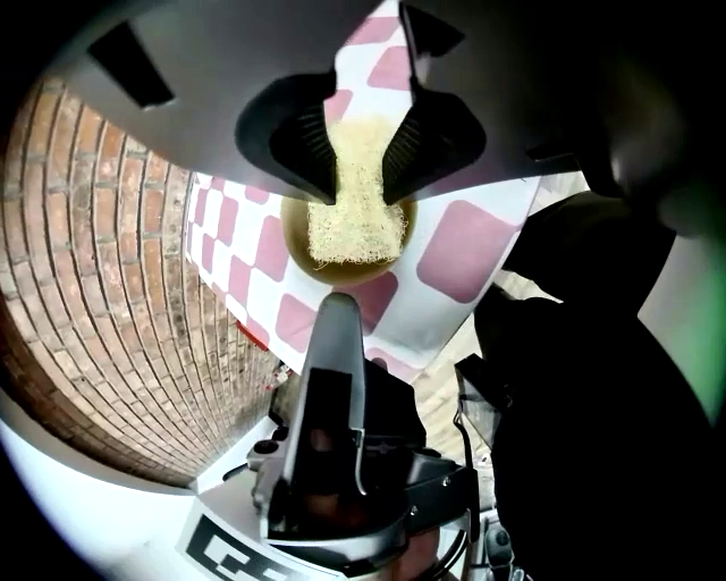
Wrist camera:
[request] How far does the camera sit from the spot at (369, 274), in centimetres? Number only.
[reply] 14.2
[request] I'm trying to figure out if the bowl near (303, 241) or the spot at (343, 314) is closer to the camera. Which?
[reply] spot at (343, 314)
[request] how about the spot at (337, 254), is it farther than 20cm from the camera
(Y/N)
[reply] N
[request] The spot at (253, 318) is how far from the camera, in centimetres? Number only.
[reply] 28.4
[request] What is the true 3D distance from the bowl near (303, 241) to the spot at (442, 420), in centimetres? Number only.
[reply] 149.1
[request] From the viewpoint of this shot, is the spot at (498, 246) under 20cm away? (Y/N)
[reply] Y
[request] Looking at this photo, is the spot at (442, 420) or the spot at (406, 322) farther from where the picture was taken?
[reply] spot at (442, 420)
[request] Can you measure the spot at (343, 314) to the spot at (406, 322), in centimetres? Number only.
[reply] 10.6
